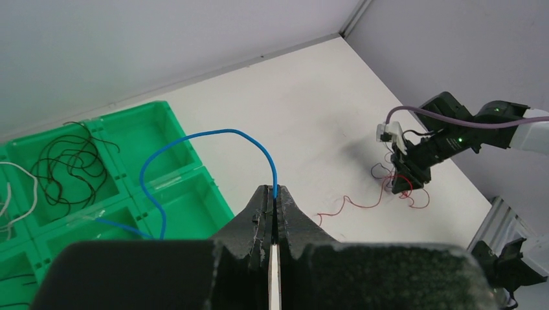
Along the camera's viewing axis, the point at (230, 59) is 689 mm out.
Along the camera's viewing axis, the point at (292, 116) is 704 mm out.
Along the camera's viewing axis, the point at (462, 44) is 733 mm out.
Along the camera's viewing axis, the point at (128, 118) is 508 mm out.
